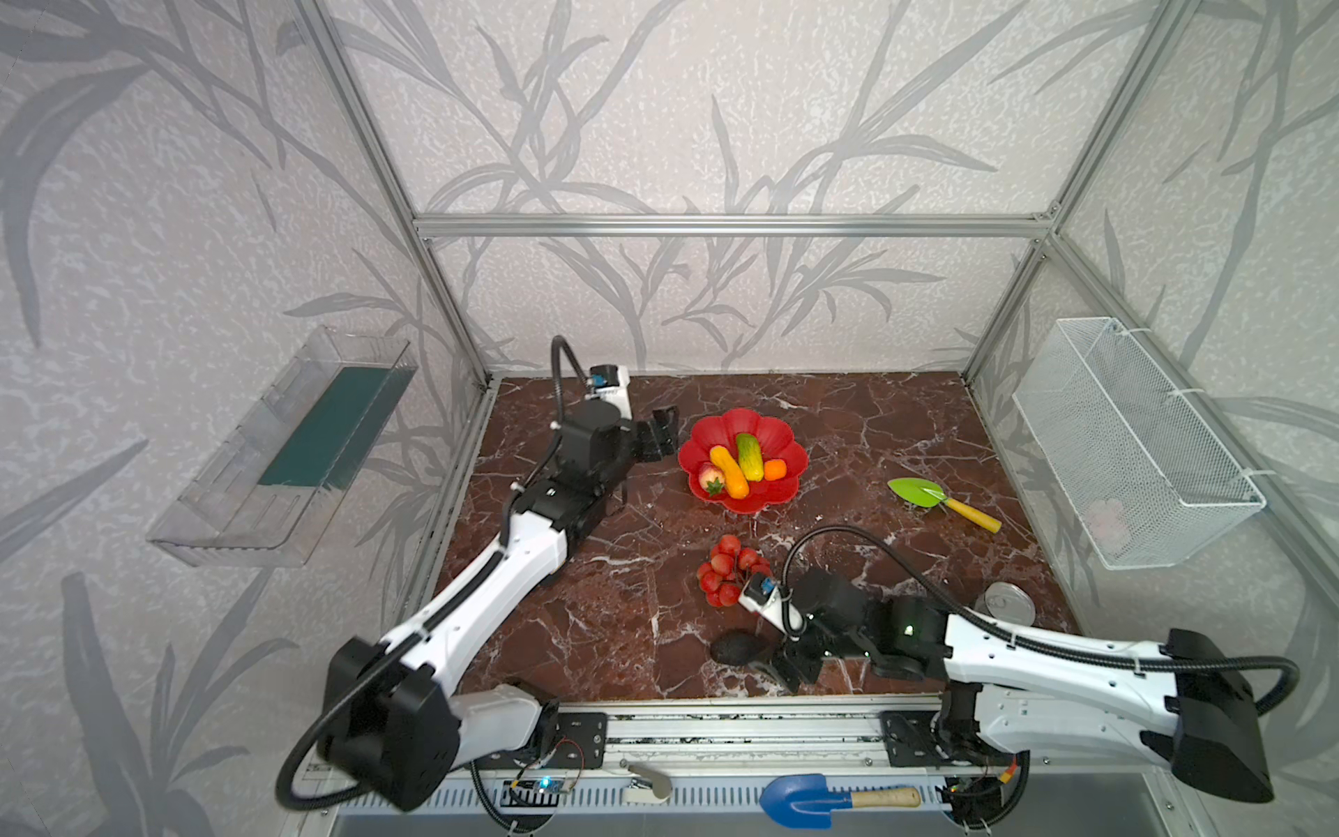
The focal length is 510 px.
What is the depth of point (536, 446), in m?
1.110
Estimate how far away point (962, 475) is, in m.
1.065
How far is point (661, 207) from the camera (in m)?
0.958
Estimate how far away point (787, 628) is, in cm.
65.7
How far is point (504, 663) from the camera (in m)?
0.824
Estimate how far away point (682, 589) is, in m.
0.907
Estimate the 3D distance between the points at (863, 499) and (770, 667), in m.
0.464
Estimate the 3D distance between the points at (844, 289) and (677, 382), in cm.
43.1
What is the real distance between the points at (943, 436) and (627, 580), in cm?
74.4
